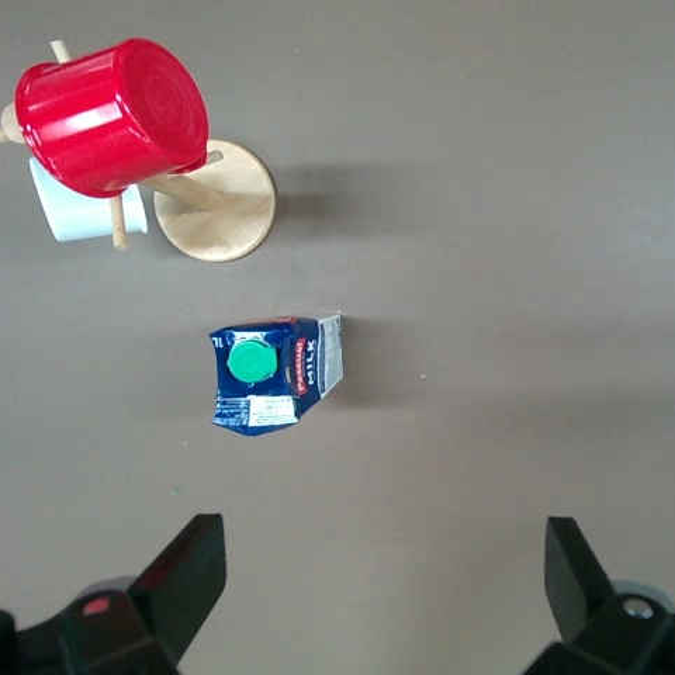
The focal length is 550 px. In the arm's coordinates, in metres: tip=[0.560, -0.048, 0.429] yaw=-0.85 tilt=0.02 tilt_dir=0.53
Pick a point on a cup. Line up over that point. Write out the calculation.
Cup: pixel (79, 217)
Going straight down, the gripper lands at: (409, 372)
Gap right in the image ~ -0.247 m
Gap up in the image ~ 0.146 m
Image right, in the arm's axes = (cos(yaw), sin(yaw)) = (cos(-0.85), sin(-0.85)) = (0.660, -0.751)
Image up, in the arm's axes = (-sin(yaw), cos(yaw)) = (0.751, 0.660)
Move = gap right * image right + gap up * image up = -0.247 * (0.660, -0.751) + 0.146 * (0.751, 0.660) = (-0.053, 0.282) m
New position = tip + move = (0.560, -0.048) + (-0.053, 0.282) = (0.507, 0.234) m
Length of the move = sqrt((-0.053)**2 + 0.282**2) = 0.287 m
Lined up already (within 0.02 m)? 0.287 >= 0.02, so no
